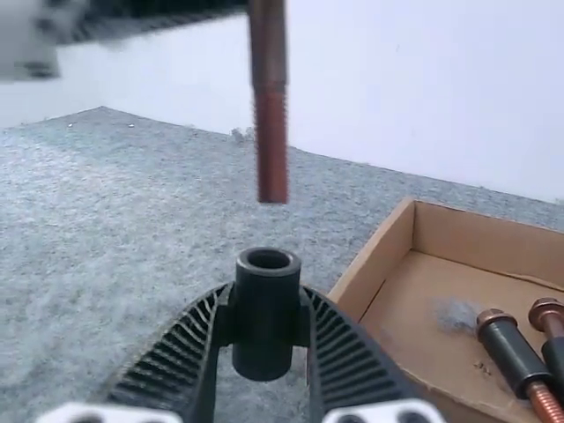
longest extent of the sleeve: 0.040 m
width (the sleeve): 0.019 m
